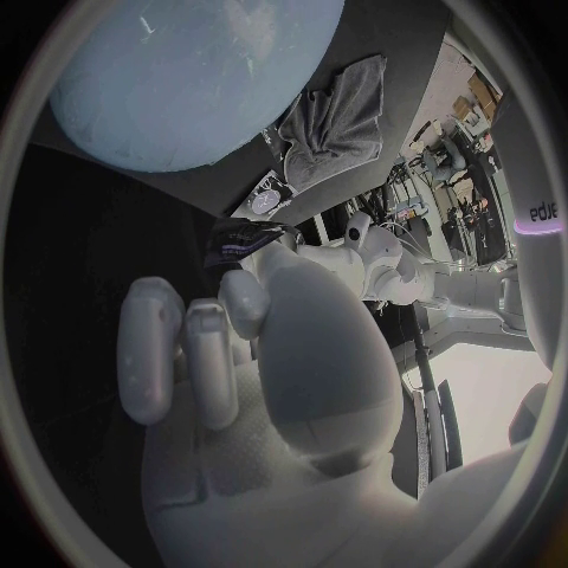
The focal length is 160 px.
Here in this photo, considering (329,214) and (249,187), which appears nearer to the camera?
(249,187)

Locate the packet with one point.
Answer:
[240,244]

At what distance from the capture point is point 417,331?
51.0cm

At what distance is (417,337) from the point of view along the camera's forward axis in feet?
1.643

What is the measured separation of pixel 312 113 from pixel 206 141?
24.4 centimetres

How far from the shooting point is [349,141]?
30.0cm

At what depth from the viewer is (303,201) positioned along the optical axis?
20.87 inches

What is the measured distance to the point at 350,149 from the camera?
1.066 ft

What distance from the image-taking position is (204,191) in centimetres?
31.3

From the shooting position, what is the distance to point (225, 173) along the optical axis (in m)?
0.297

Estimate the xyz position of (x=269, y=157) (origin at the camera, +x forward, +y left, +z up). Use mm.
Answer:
(305, 23, 219)

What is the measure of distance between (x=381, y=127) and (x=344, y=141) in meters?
0.113

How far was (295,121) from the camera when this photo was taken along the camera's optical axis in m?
0.230

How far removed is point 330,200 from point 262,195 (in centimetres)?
31.3

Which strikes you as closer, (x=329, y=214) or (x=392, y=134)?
(x=392, y=134)

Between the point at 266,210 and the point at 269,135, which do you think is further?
the point at 266,210

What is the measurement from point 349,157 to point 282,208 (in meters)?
0.255

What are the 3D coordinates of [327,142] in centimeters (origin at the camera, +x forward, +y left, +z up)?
(29.7, -10.7, 25.5)
